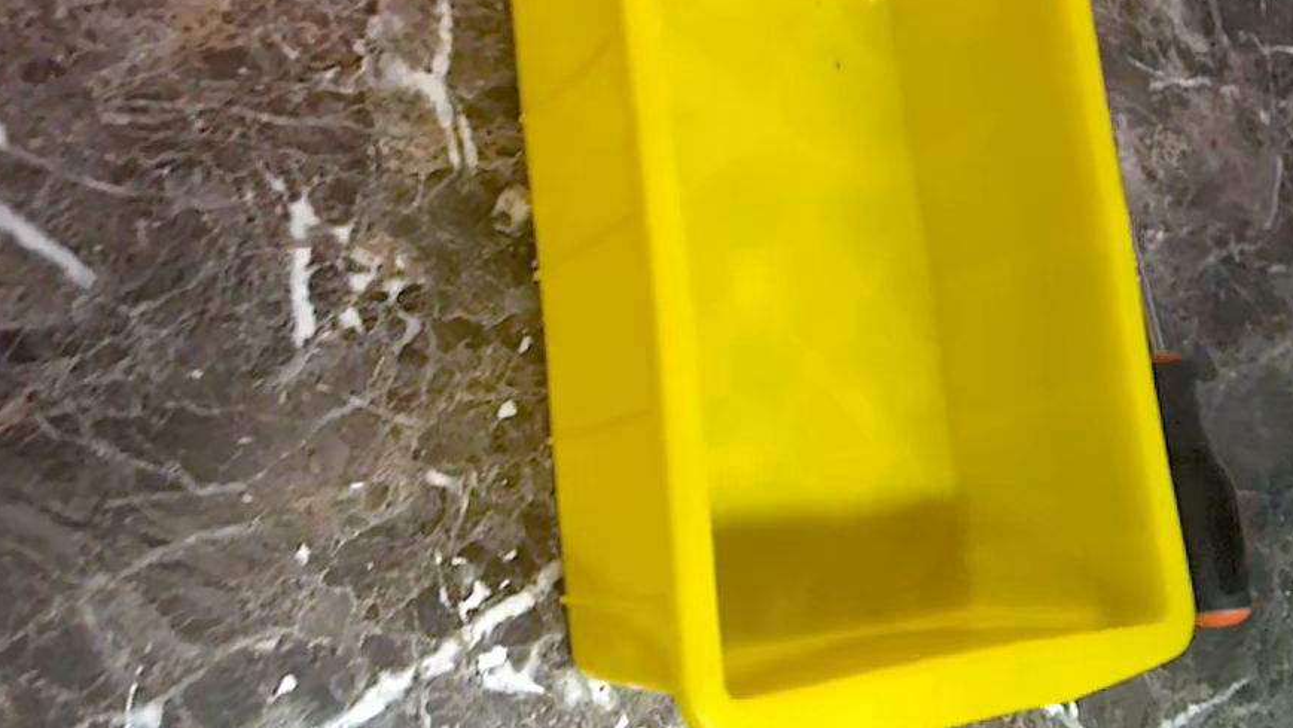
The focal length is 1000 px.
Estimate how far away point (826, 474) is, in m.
0.34
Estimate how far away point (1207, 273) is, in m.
0.46
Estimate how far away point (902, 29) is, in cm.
37.9
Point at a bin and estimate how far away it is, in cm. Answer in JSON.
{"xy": [841, 235], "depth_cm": 35.9}
